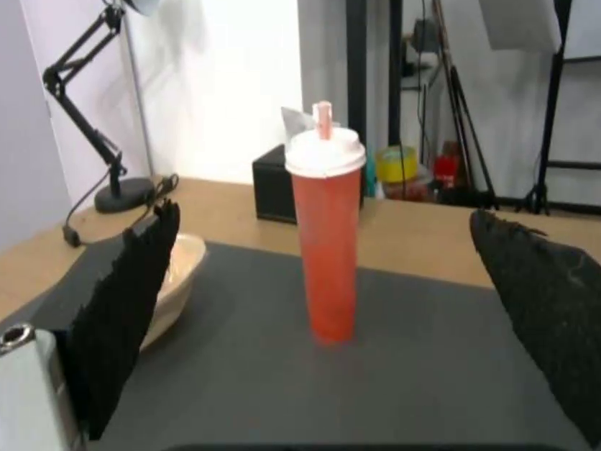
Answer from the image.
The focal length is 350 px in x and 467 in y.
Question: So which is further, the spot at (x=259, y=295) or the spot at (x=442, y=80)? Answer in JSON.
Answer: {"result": "spot at (x=442, y=80)"}

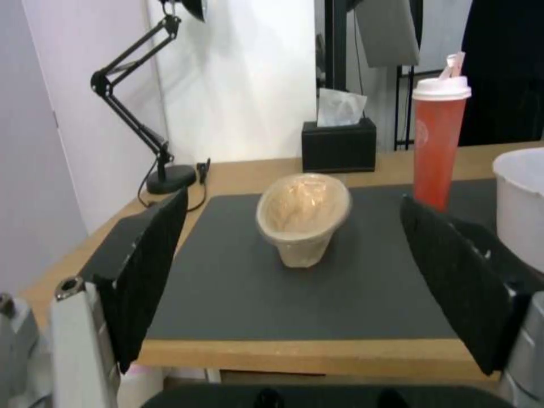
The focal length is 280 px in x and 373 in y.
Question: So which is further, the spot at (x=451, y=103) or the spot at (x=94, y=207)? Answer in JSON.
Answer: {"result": "spot at (x=94, y=207)"}

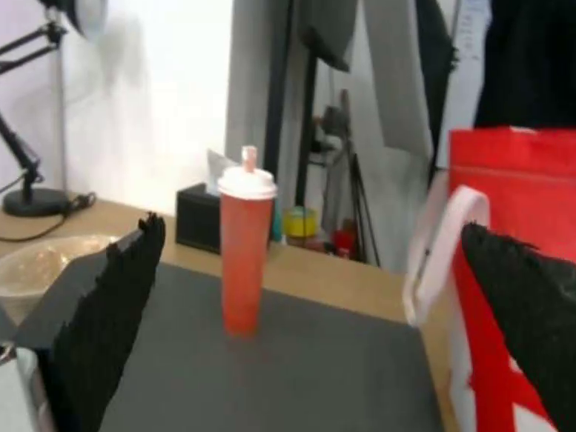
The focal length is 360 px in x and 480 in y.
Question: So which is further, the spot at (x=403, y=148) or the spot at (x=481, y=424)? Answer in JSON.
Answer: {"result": "spot at (x=403, y=148)"}

